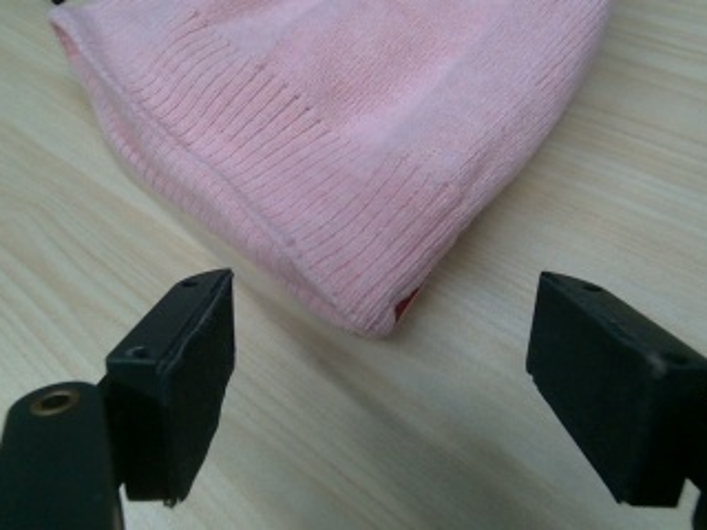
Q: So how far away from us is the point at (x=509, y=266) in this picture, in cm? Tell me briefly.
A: The point at (x=509, y=266) is at a depth of 14.5 centimetres.
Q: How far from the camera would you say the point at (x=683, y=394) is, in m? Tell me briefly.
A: Measured from the camera, the point at (x=683, y=394) is 0.066 metres away.
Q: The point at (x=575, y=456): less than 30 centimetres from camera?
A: Yes
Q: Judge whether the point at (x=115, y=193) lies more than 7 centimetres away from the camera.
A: Yes
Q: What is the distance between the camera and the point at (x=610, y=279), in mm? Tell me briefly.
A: The point at (x=610, y=279) is at a depth of 142 millimetres.
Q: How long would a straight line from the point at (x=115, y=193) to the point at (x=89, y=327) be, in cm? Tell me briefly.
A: The distance separating the point at (x=115, y=193) and the point at (x=89, y=327) is roughly 5.4 centimetres.
